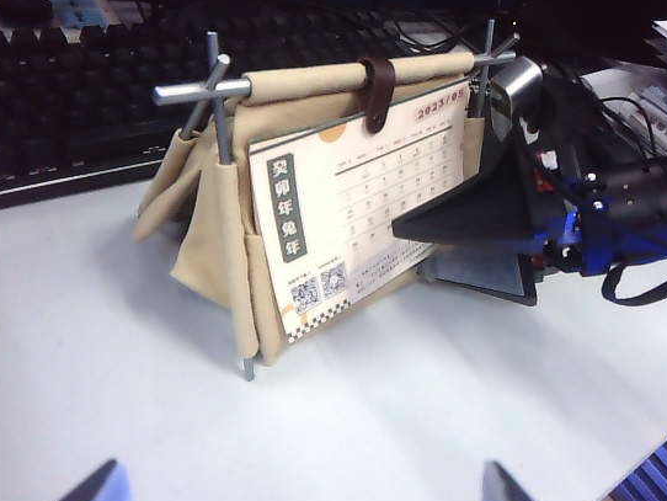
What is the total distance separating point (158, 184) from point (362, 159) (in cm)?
11.2

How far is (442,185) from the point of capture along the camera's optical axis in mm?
372

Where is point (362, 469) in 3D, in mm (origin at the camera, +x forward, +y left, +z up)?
(300, -16, -117)

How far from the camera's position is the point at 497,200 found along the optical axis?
0.978ft

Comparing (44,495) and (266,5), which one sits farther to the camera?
(266,5)

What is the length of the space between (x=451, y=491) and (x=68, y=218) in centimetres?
28.5

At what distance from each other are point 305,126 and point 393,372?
0.161 metres

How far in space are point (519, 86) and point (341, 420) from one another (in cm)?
22.8

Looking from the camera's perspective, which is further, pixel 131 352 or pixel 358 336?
pixel 358 336

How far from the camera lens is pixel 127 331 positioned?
0.321m

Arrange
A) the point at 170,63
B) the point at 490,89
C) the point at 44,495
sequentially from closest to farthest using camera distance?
the point at 44,495 → the point at 490,89 → the point at 170,63

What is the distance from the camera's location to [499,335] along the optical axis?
1.298 ft

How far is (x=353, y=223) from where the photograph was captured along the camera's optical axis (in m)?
0.329

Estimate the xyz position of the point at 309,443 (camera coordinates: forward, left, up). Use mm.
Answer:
(302, 13, -104)

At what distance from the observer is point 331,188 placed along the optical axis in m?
0.309

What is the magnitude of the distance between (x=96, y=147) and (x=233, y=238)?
154 millimetres

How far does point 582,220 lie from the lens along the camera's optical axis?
29.7 centimetres

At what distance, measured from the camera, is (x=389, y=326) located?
0.374 metres

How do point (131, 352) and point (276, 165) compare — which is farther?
point (131, 352)

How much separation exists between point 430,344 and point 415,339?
0.035 ft

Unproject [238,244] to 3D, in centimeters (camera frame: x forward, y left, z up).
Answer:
(28.4, 4.8, 0.3)

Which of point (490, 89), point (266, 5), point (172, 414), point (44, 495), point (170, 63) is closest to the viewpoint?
point (44, 495)

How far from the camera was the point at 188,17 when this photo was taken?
521mm
